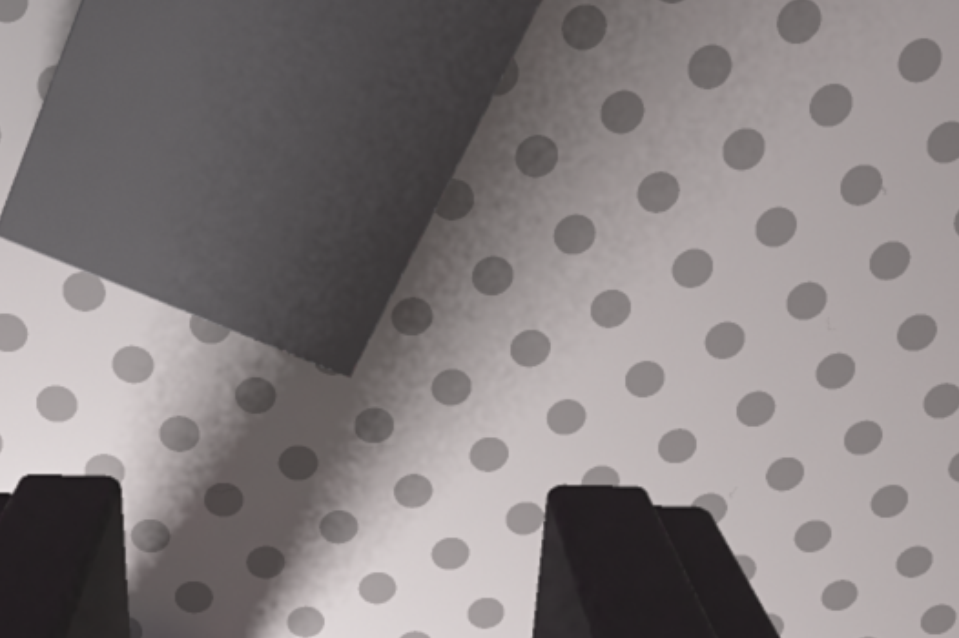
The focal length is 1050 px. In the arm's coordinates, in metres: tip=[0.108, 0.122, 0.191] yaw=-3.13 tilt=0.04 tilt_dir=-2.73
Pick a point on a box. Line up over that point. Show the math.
Box: pixel (298, 51)
Going straight down, the gripper lands at: (313, 100)
Offset right in the image: about -0.005 m
Offset up in the image: about 0.014 m
Image right, in the arm's axes = (cos(yaw), sin(yaw)) = (cos(-3.13), sin(-3.13)) = (-1.000, -0.012)
Image up, in the arm's axes = (-sin(yaw), cos(yaw)) = (0.012, -1.000)
Move = offset right * image right + offset up * image up = -0.005 * (-1.000, -0.012) + 0.014 * (0.012, -1.000) = (0.005, -0.014) m
Target = tip + move = (0.108, 0.122) + (0.005, -0.014) = (0.113, 0.108) m
Length of the move = sqrt(0.005^2 + (-0.014)^2) = 0.015 m
Lined up to begin with (within 0.02 m)? 0.015 < 0.02, so yes
